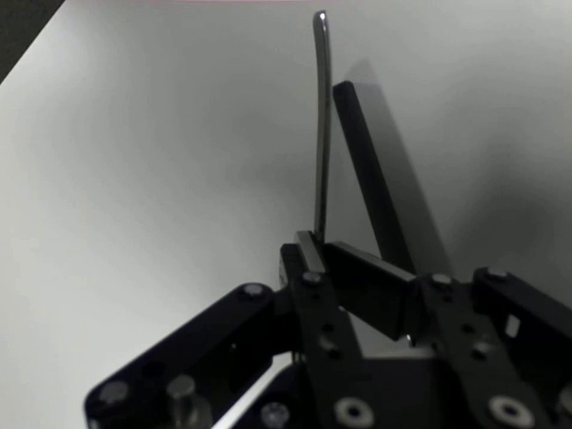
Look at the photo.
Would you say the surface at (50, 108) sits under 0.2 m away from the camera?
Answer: no
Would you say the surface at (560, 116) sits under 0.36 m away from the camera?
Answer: yes
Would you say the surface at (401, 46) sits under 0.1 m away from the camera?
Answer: no
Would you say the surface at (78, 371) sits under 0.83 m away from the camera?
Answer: yes
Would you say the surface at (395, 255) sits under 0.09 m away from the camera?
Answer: no
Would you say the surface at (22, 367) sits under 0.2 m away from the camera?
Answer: no
